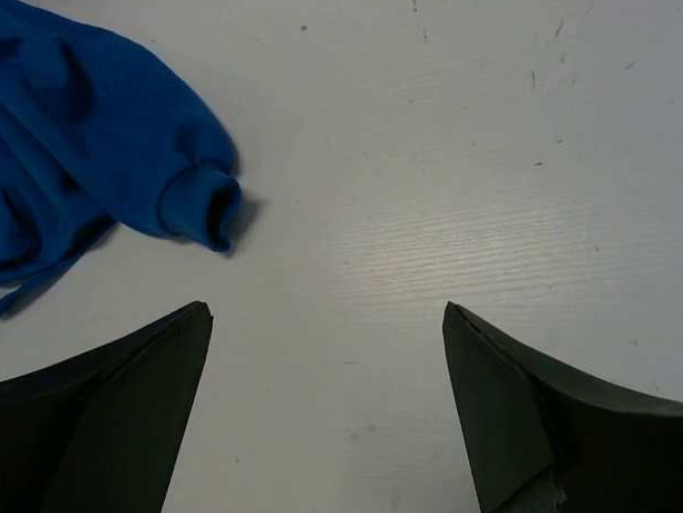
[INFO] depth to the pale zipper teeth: not in this picture
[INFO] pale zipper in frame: no
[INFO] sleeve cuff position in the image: 208,207
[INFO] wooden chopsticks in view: no
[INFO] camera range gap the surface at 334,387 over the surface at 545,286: 4.7 centimeters
